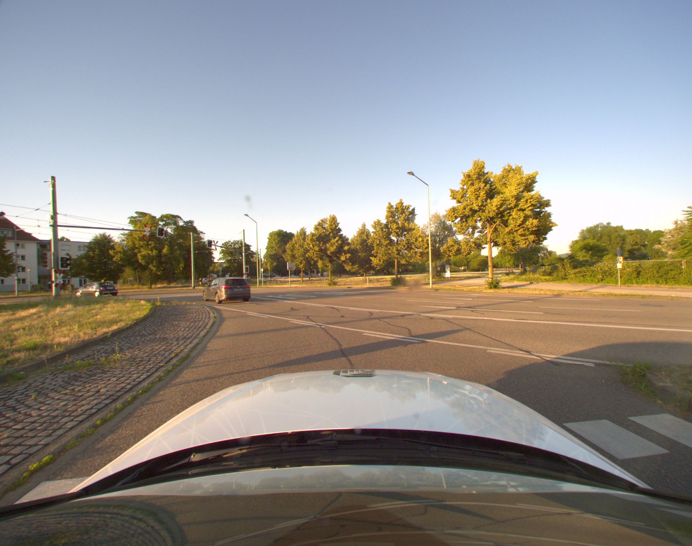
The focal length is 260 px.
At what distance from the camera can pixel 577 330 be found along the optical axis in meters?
6.31

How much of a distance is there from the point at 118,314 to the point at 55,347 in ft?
15.9

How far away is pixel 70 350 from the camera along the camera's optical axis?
490cm

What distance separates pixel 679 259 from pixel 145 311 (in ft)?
113

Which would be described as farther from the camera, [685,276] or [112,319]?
[685,276]

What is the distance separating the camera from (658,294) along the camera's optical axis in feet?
45.2

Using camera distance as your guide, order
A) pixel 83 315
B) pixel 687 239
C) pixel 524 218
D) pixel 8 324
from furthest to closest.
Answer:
1. pixel 687 239
2. pixel 524 218
3. pixel 83 315
4. pixel 8 324

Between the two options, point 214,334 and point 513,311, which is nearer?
point 214,334

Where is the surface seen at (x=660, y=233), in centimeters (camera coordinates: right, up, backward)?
(8586, 1044, -7186)

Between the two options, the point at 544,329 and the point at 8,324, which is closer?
the point at 544,329

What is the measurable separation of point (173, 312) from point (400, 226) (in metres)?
21.5

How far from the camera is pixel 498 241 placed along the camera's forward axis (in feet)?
66.9

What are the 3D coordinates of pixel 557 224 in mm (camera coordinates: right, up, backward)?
(15259, 3457, -19076)

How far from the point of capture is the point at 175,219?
50.2 m

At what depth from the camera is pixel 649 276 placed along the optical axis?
20.2 meters

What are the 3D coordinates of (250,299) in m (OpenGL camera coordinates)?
(-5.99, -1.63, -15.38)

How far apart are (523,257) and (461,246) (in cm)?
2904

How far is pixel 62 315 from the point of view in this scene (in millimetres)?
9907

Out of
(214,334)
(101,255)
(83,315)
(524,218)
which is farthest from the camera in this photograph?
(101,255)

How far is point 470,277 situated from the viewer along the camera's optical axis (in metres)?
38.4

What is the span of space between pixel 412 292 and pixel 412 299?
574cm

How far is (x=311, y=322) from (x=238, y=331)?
2.10 m

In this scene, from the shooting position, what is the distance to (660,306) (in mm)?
10536
